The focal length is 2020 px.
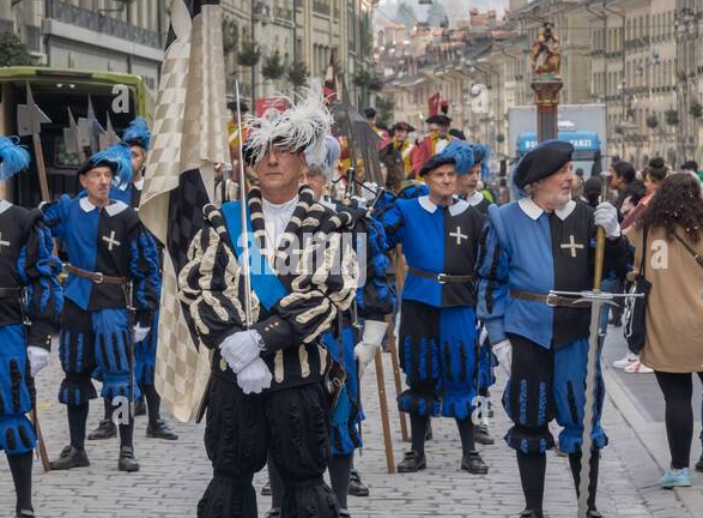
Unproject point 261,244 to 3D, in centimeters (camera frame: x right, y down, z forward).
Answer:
(-34, -6, 754)

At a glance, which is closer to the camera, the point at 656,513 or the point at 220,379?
the point at 220,379

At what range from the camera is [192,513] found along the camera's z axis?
10607mm

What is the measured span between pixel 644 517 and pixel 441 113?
37.0 feet

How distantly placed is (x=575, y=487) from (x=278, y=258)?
457cm

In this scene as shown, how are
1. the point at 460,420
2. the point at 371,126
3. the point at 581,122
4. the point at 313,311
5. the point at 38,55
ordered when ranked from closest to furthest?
the point at 313,311 < the point at 460,420 < the point at 371,126 < the point at 38,55 < the point at 581,122

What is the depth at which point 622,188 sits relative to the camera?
25184mm

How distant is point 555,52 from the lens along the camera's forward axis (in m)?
42.5

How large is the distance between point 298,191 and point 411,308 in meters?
4.57

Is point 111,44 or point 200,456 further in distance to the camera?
point 111,44

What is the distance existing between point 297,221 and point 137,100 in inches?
792

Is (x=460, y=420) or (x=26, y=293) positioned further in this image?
(x=460, y=420)

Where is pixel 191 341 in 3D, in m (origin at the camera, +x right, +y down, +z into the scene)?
(-0.64, 0.32, 7.99)

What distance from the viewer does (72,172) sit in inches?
1112

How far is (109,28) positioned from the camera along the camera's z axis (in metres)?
48.2

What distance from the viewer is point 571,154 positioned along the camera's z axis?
35.1ft

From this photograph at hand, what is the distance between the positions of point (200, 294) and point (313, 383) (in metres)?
0.53

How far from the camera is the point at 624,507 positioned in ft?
36.2

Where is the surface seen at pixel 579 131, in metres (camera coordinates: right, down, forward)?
(6.90, -3.87, 61.69)

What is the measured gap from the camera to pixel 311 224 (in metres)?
7.52

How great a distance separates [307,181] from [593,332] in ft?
5.16

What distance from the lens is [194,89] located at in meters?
8.34

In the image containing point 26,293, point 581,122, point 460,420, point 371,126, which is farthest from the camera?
point 581,122
